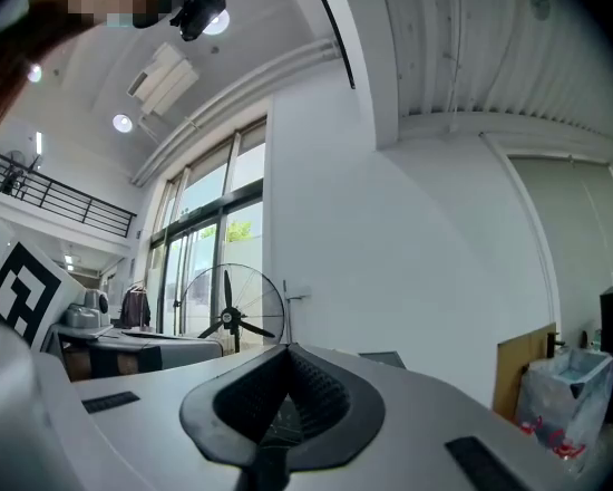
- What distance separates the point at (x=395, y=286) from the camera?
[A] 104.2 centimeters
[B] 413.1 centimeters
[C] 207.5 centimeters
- A
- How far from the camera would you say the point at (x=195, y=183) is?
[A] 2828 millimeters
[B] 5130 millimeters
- A
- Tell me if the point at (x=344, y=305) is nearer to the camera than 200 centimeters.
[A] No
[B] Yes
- B
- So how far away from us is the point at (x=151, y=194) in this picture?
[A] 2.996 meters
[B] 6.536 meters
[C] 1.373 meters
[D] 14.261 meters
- A
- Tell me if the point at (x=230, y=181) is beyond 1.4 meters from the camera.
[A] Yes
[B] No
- A
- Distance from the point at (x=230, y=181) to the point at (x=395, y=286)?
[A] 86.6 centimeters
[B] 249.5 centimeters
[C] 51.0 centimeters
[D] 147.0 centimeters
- B
